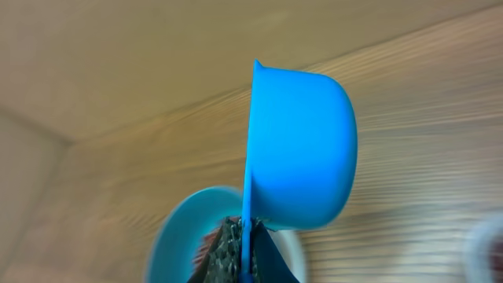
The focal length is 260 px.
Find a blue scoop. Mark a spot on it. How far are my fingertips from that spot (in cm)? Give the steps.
Where the fingertips would meet: pixel (248, 233), depth ~ 9.5 cm
Blue scoop: pixel (302, 141), depth ~ 9.3 cm
Ahead = object depth - fingertip depth = 9.3 - 9.5 = -0.2 cm
Right of the fingertips ~ 2.0 cm
Down from the fingertips ~ -3.5 cm
Distance = sqrt(ahead**2 + right**2 + down**2) = sqrt((-0.2)**2 + 2.0**2 + (-3.5)**2) = 4.0 cm
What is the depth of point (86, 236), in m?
0.57
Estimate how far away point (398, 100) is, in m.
0.34
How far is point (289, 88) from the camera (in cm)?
10.3
